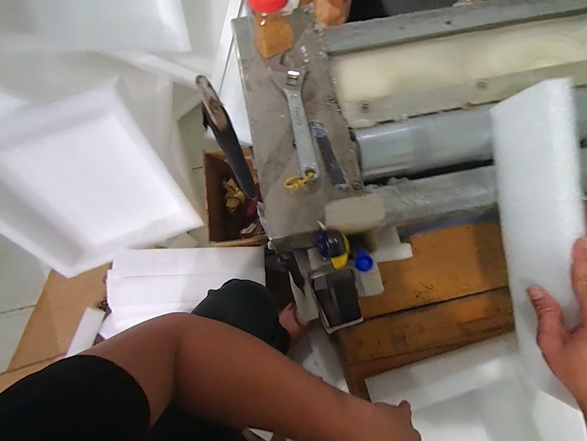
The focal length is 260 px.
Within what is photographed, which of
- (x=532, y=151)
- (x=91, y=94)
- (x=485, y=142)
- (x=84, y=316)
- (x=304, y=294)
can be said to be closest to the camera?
(x=532, y=151)

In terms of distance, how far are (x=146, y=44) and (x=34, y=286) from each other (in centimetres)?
94.0

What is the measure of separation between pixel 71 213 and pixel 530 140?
1118mm

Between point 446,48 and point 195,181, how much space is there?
0.85 metres

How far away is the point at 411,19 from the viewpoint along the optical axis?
17.37 inches

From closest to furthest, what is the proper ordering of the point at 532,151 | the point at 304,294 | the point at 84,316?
the point at 532,151
the point at 304,294
the point at 84,316

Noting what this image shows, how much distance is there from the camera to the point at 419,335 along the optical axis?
0.56 m

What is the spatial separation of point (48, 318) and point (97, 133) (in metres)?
0.73

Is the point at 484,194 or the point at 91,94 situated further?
the point at 91,94

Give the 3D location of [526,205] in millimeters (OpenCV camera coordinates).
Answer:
(288, -19, 320)

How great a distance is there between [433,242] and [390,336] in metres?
0.24

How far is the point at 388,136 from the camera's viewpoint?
1.167 ft

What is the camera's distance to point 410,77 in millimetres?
437

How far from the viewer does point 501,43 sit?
43.7 cm

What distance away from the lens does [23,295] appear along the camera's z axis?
0.93 m

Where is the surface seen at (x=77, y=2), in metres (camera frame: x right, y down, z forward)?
(-0.508, -0.512, 0.605)

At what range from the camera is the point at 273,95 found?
35.9 centimetres

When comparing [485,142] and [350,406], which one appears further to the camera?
[485,142]

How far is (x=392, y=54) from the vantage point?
1.440 ft

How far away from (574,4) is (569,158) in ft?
1.24

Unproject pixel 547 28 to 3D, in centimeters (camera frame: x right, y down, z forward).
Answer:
(43.1, -32.4, 43.9)

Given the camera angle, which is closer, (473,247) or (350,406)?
(350,406)

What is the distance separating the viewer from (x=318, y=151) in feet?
1.10
